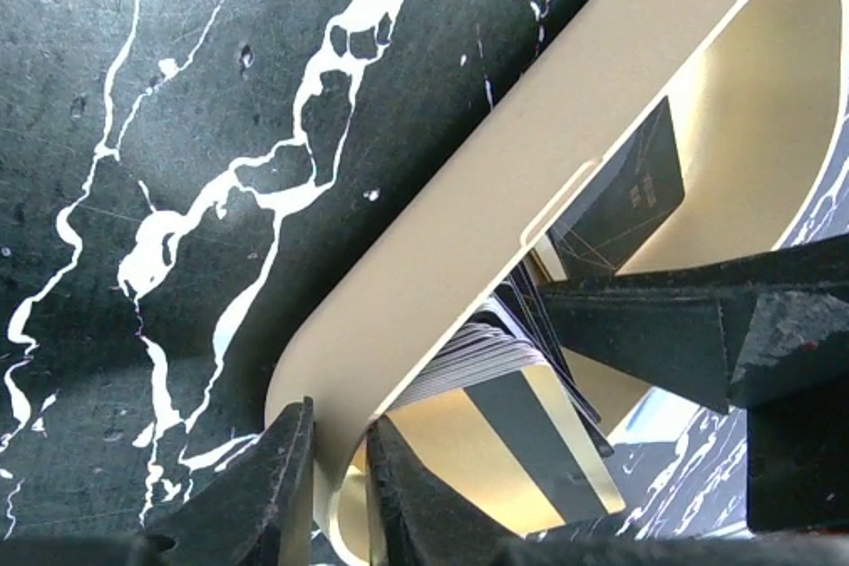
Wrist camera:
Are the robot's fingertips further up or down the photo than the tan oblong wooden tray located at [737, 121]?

down

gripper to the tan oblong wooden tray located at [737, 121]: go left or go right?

right

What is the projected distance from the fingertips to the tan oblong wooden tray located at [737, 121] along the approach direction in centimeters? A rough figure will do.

10 cm

